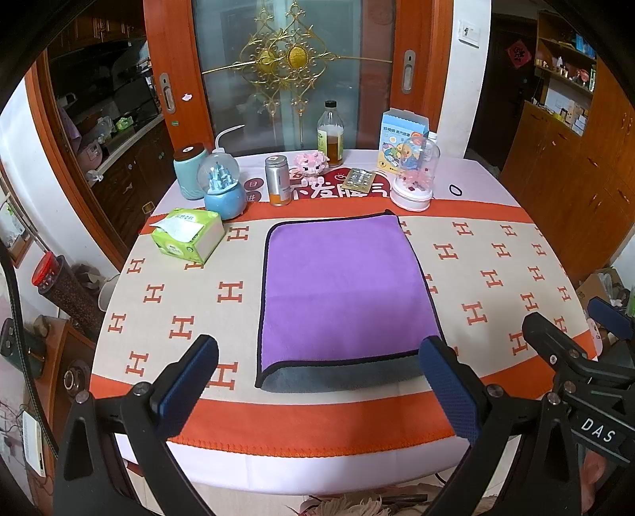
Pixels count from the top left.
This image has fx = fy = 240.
Question: Estimate depth: the point at <273, 222>. Tell me briefly.
Answer: I'd say 52.5 cm.

Question: distance the point at <341, 360> and the point at <277, 412>
Tell me briefly.
Answer: roughly 11.9 cm

Question: From the point at <182, 128>, how far is the point at <273, 222>? Tell me briefly.
Answer: Somewhere around 56.2 cm.

Question: I'm trying to tell which is farther from the camera, the point at <297, 307> or the point at <341, 360>. Tell me briefly.
Answer: It's the point at <297, 307>.

Question: Camera-to-point at <277, 412> range? Tell me briefly.
Answer: 29.1 cm from the camera.

Question: Which of the point at <142, 318> and the point at <515, 179> is the camera farther from? Tell me briefly.
Answer: It's the point at <515, 179>.

Question: need distance the point at <297, 307> to the point at <515, 179>
Tell me briefly.
Answer: Approximately 240.3 cm.

